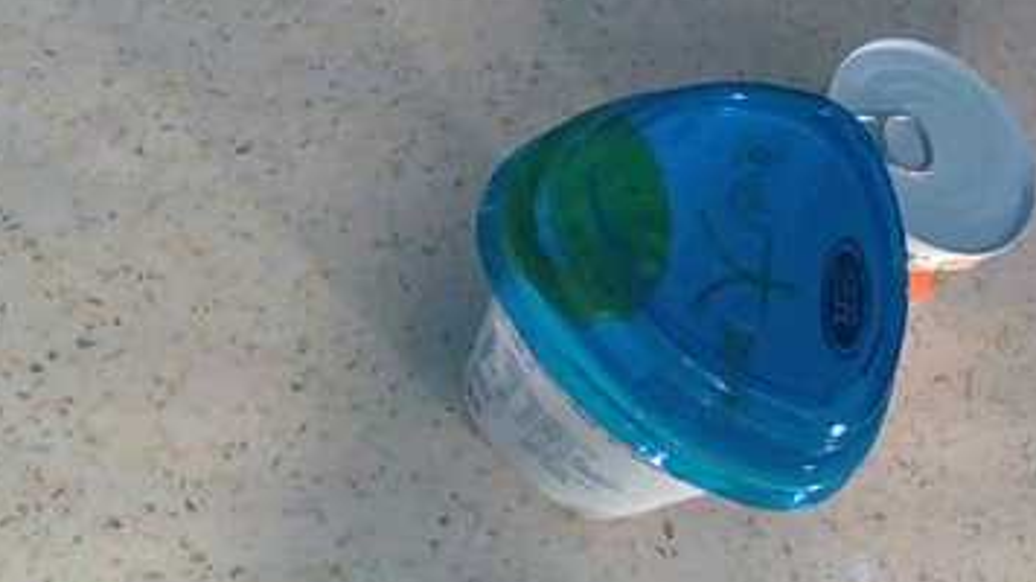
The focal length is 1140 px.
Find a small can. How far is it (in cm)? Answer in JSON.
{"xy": [935, 141], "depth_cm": 34.4}
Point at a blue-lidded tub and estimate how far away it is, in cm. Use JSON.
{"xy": [694, 301], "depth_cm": 23.1}
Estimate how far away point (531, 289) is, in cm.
22.5
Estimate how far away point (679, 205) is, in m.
0.245
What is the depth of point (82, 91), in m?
0.312
